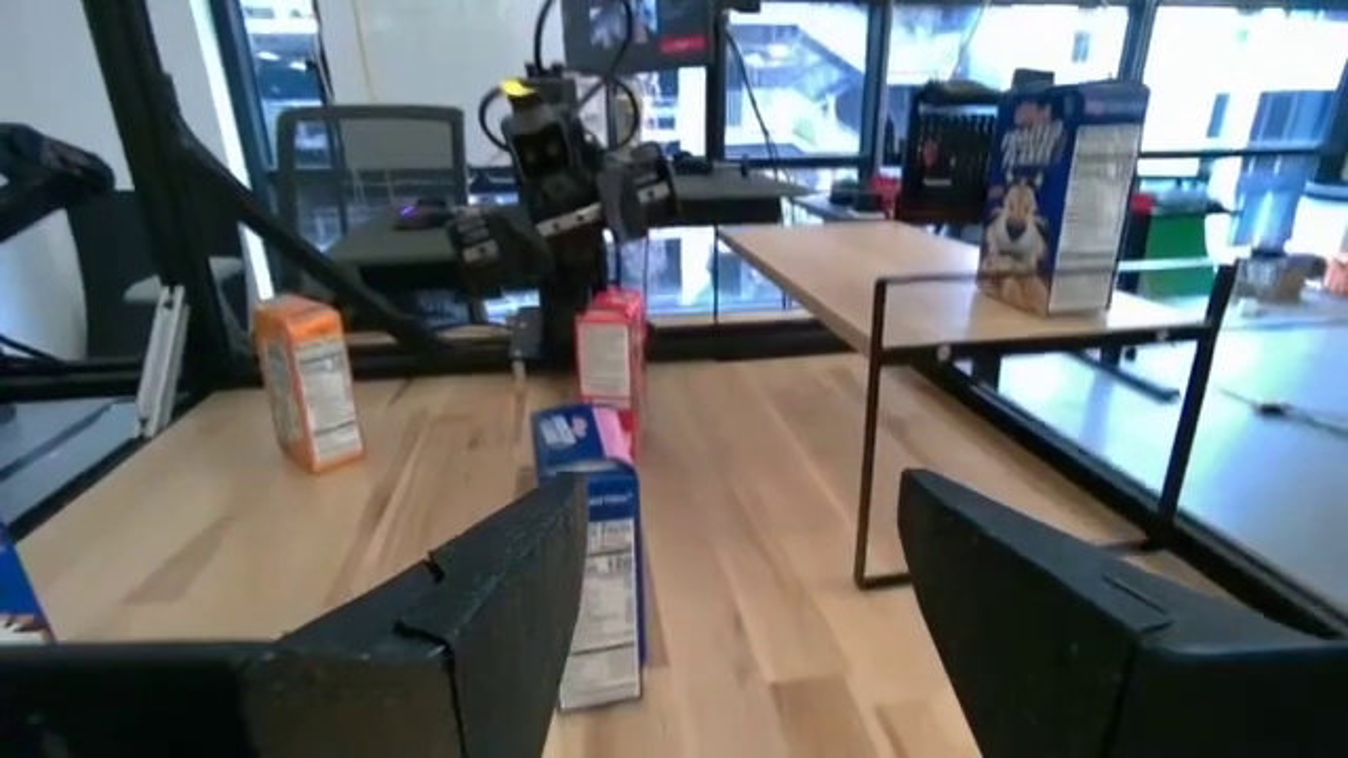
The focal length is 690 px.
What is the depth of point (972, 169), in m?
2.216
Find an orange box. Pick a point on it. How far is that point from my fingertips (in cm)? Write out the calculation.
Where the fingertips would meet: pixel (754, 495), depth ≈ 10.9 cm
Orange box: pixel (298, 325), depth ≈ 49.3 cm
Forward = object depth - fingertip depth = 49.3 - 10.9 = 38.4 cm
Right of the fingertips ≈ -29.3 cm
Down from the fingertips ≈ -5.7 cm
Total distance = sqrt(forward^2 + right^2 + down^2) = sqrt(38.4^2 + (-29.3)^2 + (-5.7)^2) = 48.6 cm
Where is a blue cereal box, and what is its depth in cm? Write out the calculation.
Location: (1068, 127)
Edges: (1038, 313), (1076, 85)
Apparent size = sqrt((1076 - 1038)^2 + (313 - 85)^2) = 231 px
True size ≈ 12.0 cm
Distance = focal length * true size / apparent size = 690 * 12.0 / 231 = 35.8 cm
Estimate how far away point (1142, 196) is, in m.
2.599
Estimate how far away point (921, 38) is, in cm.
334.3
